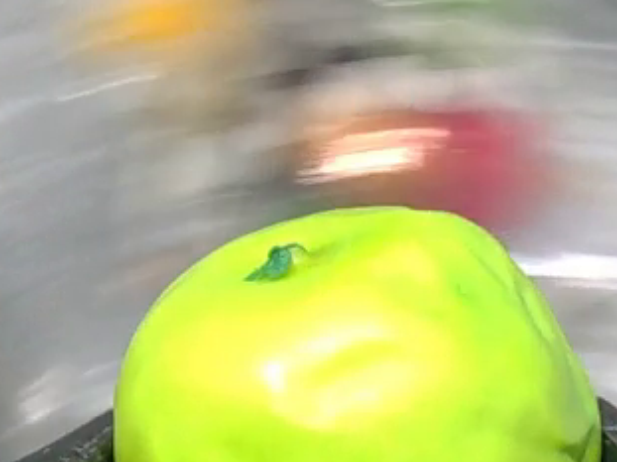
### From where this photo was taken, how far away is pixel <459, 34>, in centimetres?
48.4 cm

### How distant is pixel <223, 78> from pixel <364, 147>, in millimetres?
136 mm

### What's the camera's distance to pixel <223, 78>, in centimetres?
47.9 cm

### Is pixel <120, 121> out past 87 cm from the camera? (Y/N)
N

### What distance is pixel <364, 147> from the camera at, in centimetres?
37.8 cm

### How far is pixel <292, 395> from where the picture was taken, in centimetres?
9.4 cm

